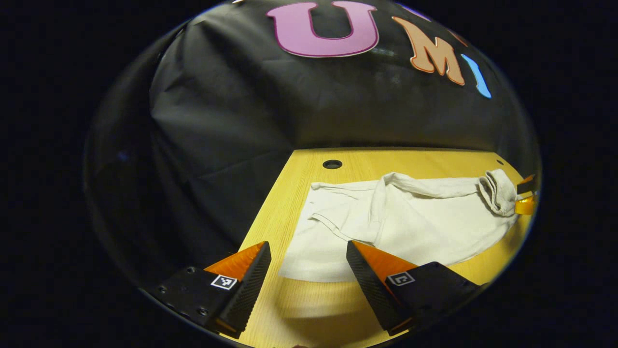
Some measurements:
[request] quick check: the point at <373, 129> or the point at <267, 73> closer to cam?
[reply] the point at <267, 73>
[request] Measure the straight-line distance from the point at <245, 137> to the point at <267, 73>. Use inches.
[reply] about 9.5 inches
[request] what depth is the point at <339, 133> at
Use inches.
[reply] about 18.2 inches
